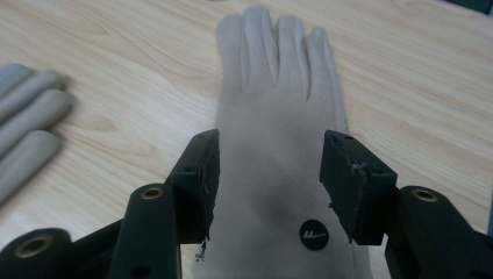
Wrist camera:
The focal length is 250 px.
<question>Zoomed in at the top of this image and scrolling down, which of the grey glove near 281,105 or the small round black logo near 314,233 comes into view first?</question>
<answer>the grey glove</answer>
<question>Cropping steadily from the right border, which object starts losing pixels first: the beige glove near 35,104 or the small round black logo near 314,233?</question>
<answer>the small round black logo</answer>
<question>If the small round black logo near 314,233 were pushed directly away from the beige glove near 35,104, would it move to the left or right in the image?</question>
<answer>right</answer>
<question>Printing this photo line by line beginning at the top, would the beige glove near 35,104 start printing earlier than the small round black logo near 314,233?</question>
<answer>yes</answer>
